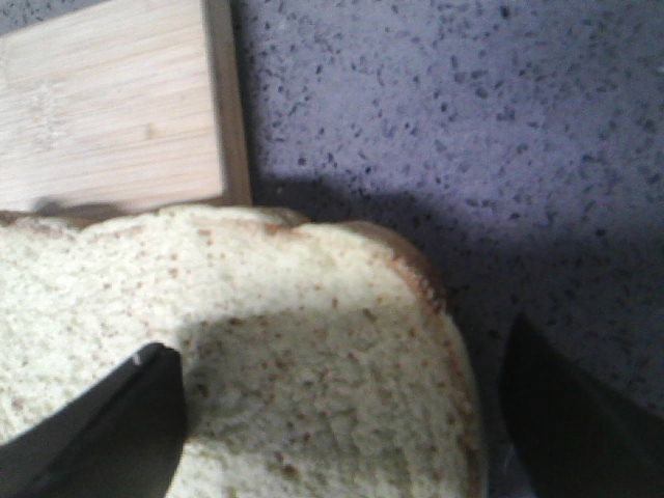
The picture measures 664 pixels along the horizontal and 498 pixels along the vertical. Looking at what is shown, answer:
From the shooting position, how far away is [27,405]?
0.15 m

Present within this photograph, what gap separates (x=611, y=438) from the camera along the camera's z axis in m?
0.08

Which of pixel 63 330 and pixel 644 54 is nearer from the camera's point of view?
pixel 644 54

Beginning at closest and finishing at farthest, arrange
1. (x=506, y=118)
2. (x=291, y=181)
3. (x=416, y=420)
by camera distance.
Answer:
1. (x=416, y=420)
2. (x=506, y=118)
3. (x=291, y=181)

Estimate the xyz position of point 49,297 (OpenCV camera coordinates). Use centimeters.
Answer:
(-8.1, 1.7, 14.9)

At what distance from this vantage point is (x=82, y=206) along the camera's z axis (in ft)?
0.54

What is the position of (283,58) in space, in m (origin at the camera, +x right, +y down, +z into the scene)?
(-0.014, -0.054, 0.157)

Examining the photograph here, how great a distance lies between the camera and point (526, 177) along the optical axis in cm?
13.4

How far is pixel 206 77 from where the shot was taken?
14.6 centimetres

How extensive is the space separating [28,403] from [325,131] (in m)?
0.12

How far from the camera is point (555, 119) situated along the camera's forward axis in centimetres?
13.2

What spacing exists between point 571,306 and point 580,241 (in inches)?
0.66

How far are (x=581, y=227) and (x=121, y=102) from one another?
0.444 feet

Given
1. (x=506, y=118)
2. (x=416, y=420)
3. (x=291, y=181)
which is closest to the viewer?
(x=416, y=420)

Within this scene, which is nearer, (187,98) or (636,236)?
(636,236)

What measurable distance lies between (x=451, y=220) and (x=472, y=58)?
4.4cm

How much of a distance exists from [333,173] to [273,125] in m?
0.03

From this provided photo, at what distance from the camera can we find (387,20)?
14.6cm

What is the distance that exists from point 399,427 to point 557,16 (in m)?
0.11

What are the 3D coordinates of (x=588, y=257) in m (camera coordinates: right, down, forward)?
(0.066, 0.005, 0.130)

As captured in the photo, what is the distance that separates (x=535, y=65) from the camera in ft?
0.44

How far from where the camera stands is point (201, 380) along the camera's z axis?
129 mm

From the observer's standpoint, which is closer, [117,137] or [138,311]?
[138,311]
